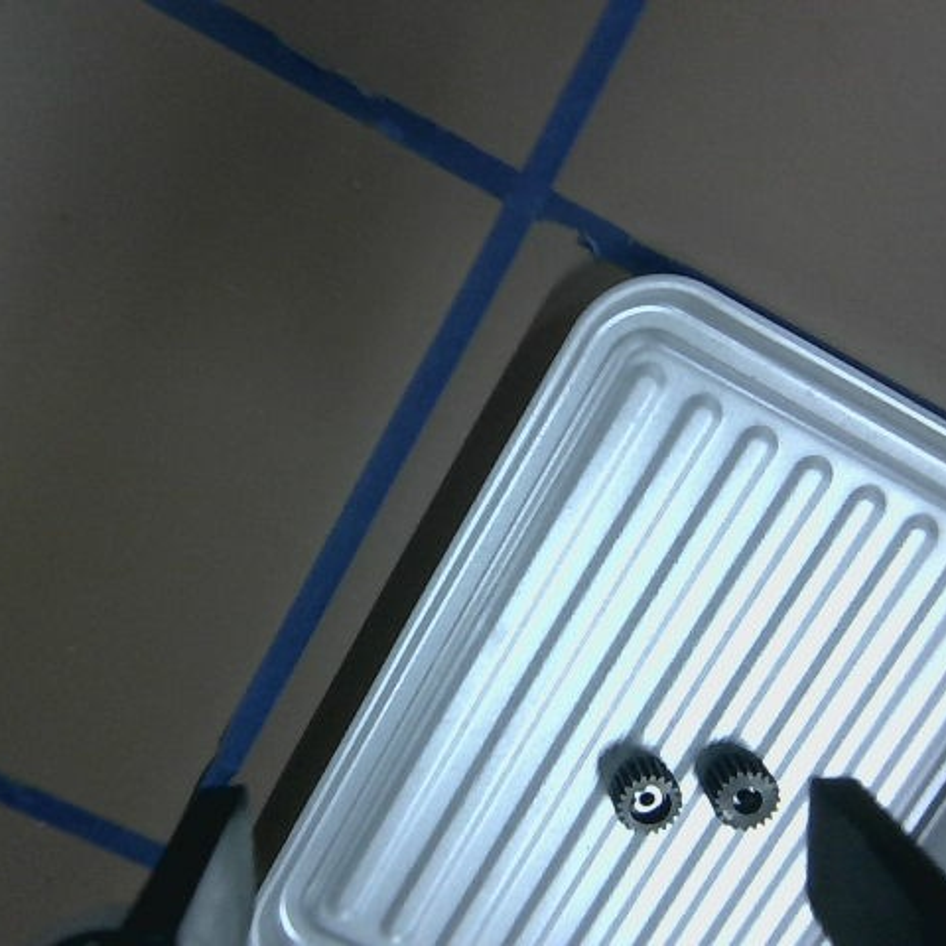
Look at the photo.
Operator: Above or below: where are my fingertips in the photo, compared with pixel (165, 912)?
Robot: In the photo, the fingertips are above pixel (165, 912).
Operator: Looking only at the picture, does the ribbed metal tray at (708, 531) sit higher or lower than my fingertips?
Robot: The ribbed metal tray at (708, 531) is higher in the picture.
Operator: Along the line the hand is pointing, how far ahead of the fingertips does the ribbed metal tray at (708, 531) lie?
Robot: Along the tool axis, the ribbed metal tray at (708, 531) sits beyond the tool tip by 12.7 cm.
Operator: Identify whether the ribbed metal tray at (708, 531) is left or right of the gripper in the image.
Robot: To bring the tool in line with the ribbed metal tray at (708, 531), nudge it right.
